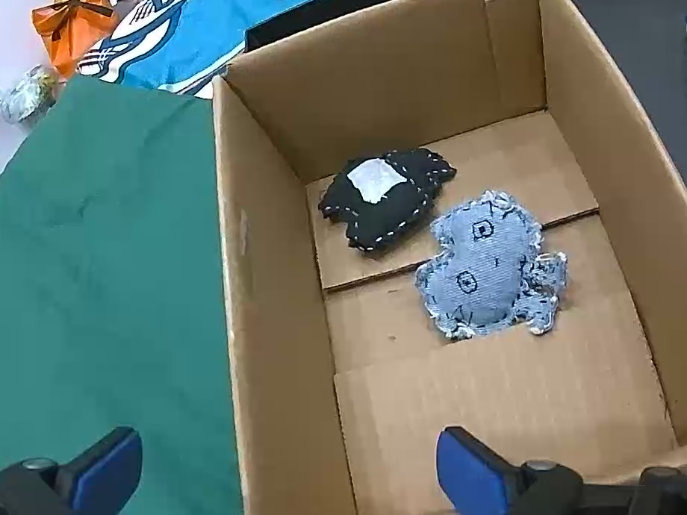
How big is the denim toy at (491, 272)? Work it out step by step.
Real size ≈ 5.8 cm
Opposite edges: (486, 190), (495, 331)
Size in pixels = √((495 − 486)² + (331 − 190)²) = 141 px
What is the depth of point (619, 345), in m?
0.188
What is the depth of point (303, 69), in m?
0.217
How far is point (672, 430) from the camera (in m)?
0.170
